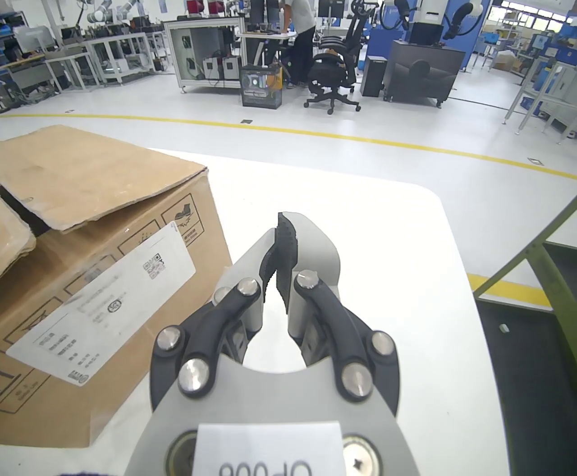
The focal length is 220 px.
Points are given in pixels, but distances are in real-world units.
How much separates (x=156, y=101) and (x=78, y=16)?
9.341 feet

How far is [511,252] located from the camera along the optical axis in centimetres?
109.3

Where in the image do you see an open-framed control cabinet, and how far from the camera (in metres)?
[202, 54], 2.991 metres

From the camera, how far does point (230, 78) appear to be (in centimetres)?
294.2

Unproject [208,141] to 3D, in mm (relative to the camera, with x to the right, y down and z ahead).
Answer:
(-680, -851, 2045)

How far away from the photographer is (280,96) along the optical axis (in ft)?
8.58

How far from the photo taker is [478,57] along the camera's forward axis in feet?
14.84

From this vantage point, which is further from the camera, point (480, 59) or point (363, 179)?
point (480, 59)

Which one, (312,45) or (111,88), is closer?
(312,45)

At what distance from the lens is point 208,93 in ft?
10.33

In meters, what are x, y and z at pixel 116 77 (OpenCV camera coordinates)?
(-2.925, -2.783, 3.701)

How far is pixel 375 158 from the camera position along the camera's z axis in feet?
5.91

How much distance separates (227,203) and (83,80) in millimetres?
5634

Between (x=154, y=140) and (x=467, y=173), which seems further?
(x=154, y=140)

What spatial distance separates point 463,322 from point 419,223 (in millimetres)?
176

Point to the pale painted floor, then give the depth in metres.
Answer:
(405, 117), 2.430 metres

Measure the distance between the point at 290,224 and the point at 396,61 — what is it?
3493 mm

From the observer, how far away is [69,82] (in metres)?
3.77

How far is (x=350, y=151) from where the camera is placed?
74.17 inches
